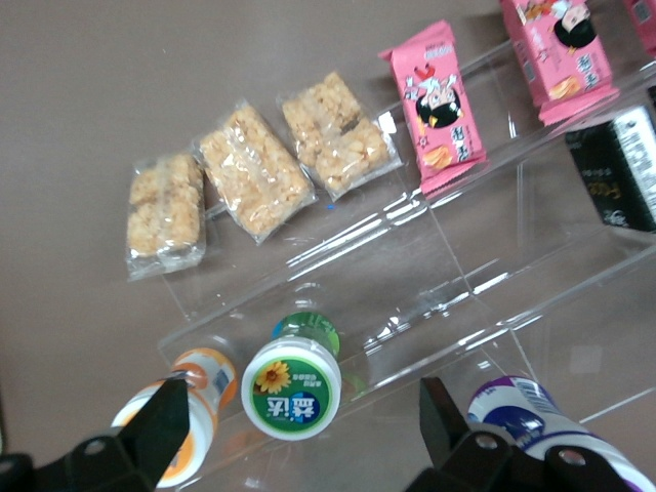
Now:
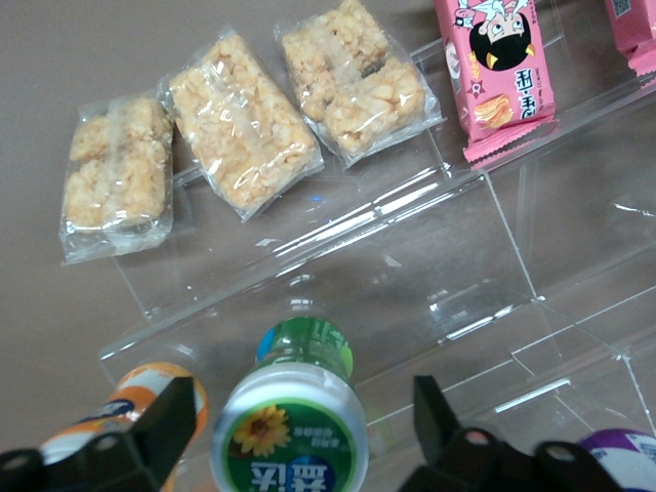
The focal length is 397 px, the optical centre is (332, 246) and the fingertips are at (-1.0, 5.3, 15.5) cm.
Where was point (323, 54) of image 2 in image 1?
[312, 118]
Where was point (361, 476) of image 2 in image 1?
[335, 405]
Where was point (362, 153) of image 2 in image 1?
[343, 190]
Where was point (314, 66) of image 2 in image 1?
[306, 127]
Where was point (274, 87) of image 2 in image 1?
[277, 144]
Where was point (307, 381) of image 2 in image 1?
[299, 346]
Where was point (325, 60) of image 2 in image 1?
[314, 123]
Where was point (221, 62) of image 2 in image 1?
[238, 126]
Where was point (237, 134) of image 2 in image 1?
[251, 180]
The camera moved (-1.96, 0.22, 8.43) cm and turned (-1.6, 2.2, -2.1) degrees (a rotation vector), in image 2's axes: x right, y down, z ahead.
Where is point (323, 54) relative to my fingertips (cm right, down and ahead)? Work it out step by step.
Match in image 1: (312, 118)
Lens distortion: small
Corrected for the turn = (312, 118) rotated by (1.6, -2.2, 2.1) degrees = (301, 104)
Parallax in y = 104 - 54 = 50 px
Pixels from centre = 104 - 246 = -142 px
Depth = (focal length * move down - pixels from centre * move ahead) / parallax = (397 * 0.22 - (-142) * 8.43) / 50 = (87.34 - (-1197.06)) / 50 = 1284.4 / 50 = 25.7 cm
Right of the camera = (x - centre x) * depth / focal length = (323 - 332) * 25.7 / 397 = -0.6 cm
Down from the camera = (y - centre y) * depth / focal length = (54 - 246) * 25.7 / 397 = -12.4 cm
Offset = (right, down, depth) - fingertips = (-0.6, -12.4, 25.7) - (-1.0, 5.3, 15.5) = (0.4, -17.7, 10.2) cm
If I closed now, would that point be between the fingertips? no
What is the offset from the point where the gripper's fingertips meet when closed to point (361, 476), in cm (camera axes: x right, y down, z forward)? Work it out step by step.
Match in image 1: (335, 405)
Lens distortion: small
Corrected for the turn = (335, 405) rotated by (1.6, -2.2, 2.1) degrees = (314, 392)
Parallax in y = 392 - 476 = -84 px
Pixels from centre = 392 - 246 = 146 px
Depth = (focal length * move down - pixels from centre * move ahead) / parallax = (397 * 0.22 - 146 * 8.43) / (-84) = (87.34 - 1230.78) / (-84) = -1143.44 / (-84) = 13.6 cm
Right of the camera = (x - centre x) * depth / focal length = (361 - 332) * 13.6 / 397 = 1.0 cm
Down from the camera = (y - centre y) * depth / focal length = (476 - 246) * 13.6 / 397 = 7.9 cm
Offset = (right, down, depth) - fingertips = (1.0, 7.9, 13.6) - (-1.0, 5.3, 15.5) = (2.0, 2.6, -1.9) cm
If I closed now, would that point be between the fingertips? no
